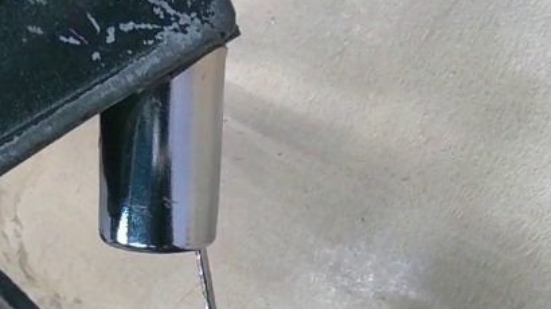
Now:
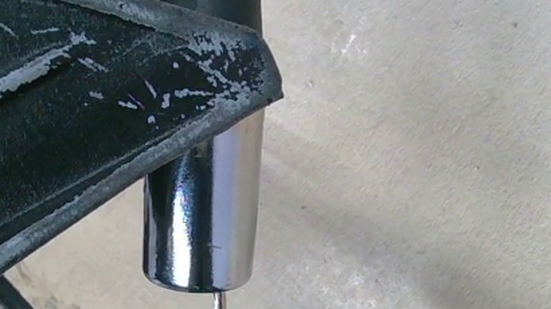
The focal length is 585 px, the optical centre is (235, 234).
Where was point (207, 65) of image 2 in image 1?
moved
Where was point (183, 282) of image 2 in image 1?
moved
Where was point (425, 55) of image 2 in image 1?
out of view
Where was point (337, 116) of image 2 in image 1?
[303, 49]
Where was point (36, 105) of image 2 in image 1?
moved
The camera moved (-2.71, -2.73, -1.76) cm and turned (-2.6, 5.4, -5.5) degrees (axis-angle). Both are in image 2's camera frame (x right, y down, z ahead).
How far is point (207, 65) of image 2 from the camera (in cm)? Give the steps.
In image 1: it moved, so can't triangulate
Depth ≈ 9.9 cm
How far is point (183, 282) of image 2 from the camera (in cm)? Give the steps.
In image 1: it moved, so can't triangulate
Depth ≈ 11.8 cm
